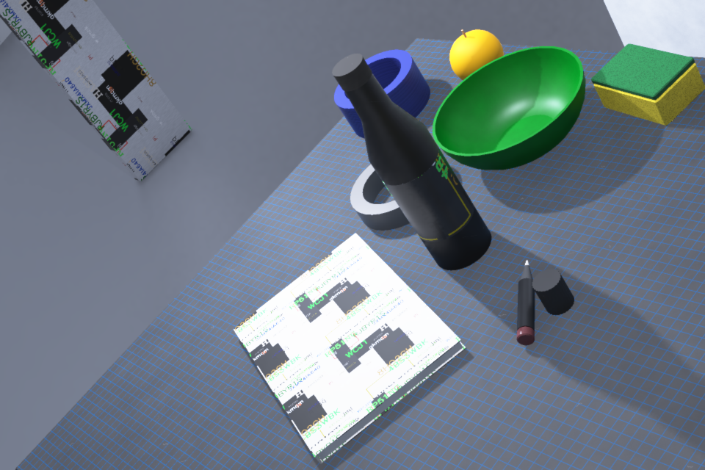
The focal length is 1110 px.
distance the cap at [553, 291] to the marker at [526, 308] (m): 0.033
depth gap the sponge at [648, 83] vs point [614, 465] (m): 0.239
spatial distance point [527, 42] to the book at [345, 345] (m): 1.886
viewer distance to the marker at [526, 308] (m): 0.954
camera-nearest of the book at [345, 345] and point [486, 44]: book at [345, 345]
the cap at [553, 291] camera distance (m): 0.933
